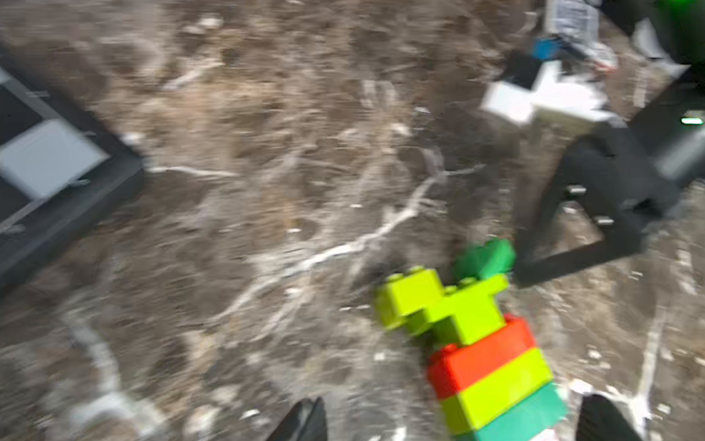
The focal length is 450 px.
Operator: Where in the image do you see the red block, and how far from the camera (in meters)? Write "can't see it" for anything that's not in the picture.
Robot: (491, 368), 0.269 meters
Operator: Check which of the point at (54, 224) and the point at (327, 29) is farther from the camera.
Robot: I'd go with the point at (327, 29).
